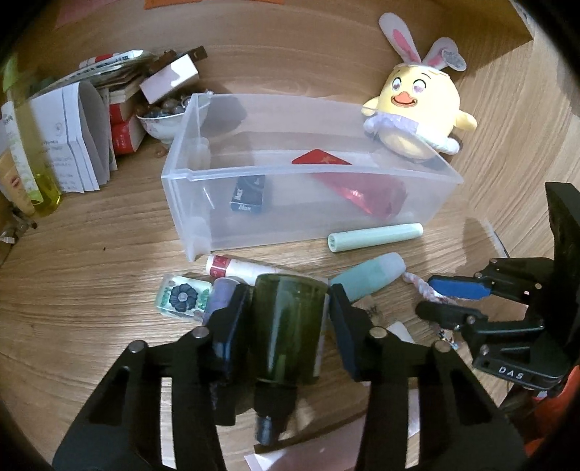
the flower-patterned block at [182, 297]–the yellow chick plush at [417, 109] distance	36.9cm
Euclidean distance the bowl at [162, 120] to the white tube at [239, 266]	20.3cm
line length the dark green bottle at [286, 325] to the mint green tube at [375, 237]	12.5cm
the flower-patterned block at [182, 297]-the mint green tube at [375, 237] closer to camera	the flower-patterned block
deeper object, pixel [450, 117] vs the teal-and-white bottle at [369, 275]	pixel [450, 117]
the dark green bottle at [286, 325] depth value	9.3cm
